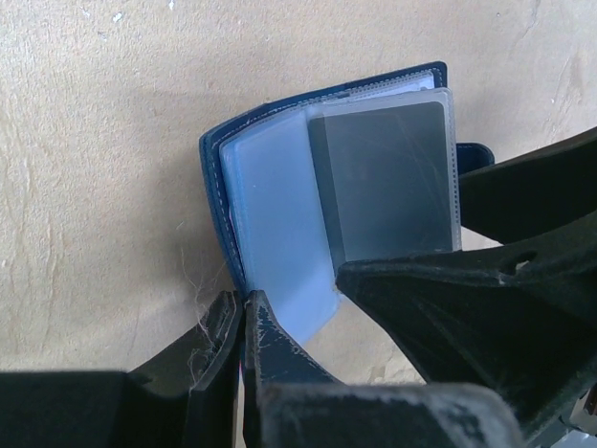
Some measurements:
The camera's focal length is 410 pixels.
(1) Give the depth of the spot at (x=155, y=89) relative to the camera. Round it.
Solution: The estimated depth of the spot at (x=155, y=89) from the camera is 0.15 metres.
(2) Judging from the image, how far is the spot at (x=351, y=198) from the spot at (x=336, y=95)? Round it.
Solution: Going straight from the spot at (x=351, y=198) to the spot at (x=336, y=95) covers 0.05 metres.
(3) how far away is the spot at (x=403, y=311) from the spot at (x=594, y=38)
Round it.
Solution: The distance of the spot at (x=594, y=38) from the spot at (x=403, y=311) is about 0.27 metres.
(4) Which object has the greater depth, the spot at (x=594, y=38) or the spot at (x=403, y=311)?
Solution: Of the spot at (x=594, y=38) and the spot at (x=403, y=311), the camera is farther from the spot at (x=594, y=38).
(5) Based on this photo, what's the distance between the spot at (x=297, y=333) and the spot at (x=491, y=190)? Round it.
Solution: The straight-line distance between the spot at (x=297, y=333) and the spot at (x=491, y=190) is 0.11 metres.
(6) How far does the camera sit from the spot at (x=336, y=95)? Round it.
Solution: The distance from the camera to the spot at (x=336, y=95) comes out to 0.18 metres.
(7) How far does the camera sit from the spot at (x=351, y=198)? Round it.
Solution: The z-distance from the camera to the spot at (x=351, y=198) is 0.18 metres.
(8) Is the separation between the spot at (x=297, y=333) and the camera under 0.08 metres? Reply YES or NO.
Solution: NO
